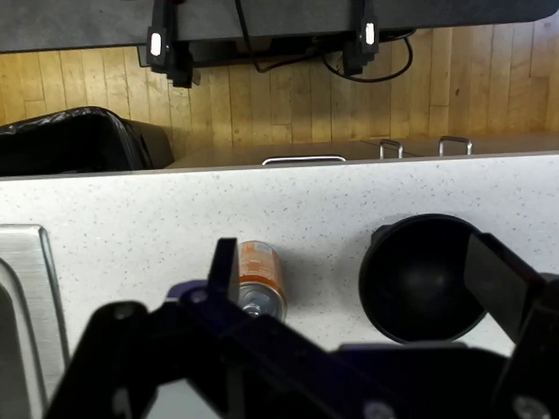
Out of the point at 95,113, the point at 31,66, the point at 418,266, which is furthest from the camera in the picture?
the point at 31,66

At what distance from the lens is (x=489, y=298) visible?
5.73 inches

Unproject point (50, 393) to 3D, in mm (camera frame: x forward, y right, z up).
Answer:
(441, -239, -192)

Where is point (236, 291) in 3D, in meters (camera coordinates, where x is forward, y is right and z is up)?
(0.142, -0.015, -0.028)

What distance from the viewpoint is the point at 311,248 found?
425 mm

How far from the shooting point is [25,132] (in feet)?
2.699

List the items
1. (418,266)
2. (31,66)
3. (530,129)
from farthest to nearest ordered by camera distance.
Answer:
(530,129)
(31,66)
(418,266)

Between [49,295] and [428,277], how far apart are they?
1.219 ft

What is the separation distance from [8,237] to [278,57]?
3.065 feet

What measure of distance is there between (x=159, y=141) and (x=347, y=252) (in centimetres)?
84.6

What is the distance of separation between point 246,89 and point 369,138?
1.279ft

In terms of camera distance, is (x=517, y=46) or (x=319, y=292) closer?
(x=319, y=292)

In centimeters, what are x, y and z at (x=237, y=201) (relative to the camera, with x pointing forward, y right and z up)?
(41.2, -4.1, 0.8)

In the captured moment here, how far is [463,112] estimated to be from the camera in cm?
126.6

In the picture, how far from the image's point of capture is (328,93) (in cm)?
123.7

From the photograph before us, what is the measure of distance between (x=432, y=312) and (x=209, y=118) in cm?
97.3

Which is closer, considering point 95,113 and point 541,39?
point 95,113

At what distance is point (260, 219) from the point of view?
16.40 inches

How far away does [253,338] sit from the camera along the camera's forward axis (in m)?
0.092

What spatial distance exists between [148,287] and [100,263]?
0.052 meters

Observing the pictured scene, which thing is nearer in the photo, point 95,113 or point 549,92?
point 95,113

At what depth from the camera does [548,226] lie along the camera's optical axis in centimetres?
43.4

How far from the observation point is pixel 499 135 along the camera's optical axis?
128.5 centimetres
